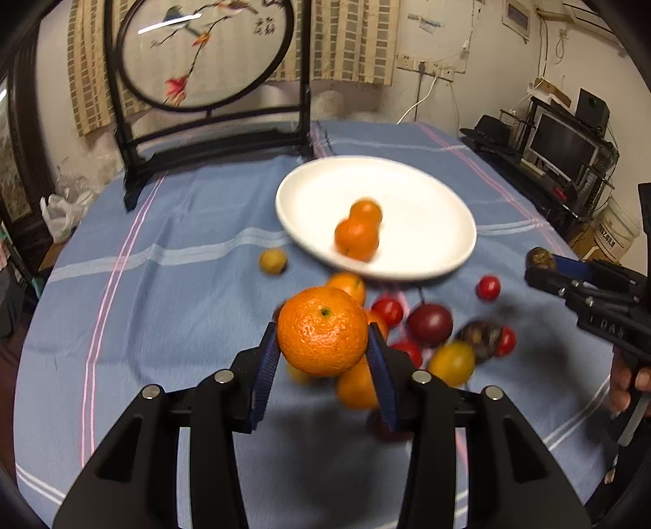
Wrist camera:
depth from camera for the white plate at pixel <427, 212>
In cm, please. 33.1 cm
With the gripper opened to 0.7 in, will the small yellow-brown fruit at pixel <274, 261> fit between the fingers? no
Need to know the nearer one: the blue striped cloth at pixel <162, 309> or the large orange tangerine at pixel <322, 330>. the large orange tangerine
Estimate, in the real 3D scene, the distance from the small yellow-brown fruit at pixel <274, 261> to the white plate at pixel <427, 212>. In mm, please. 229 mm
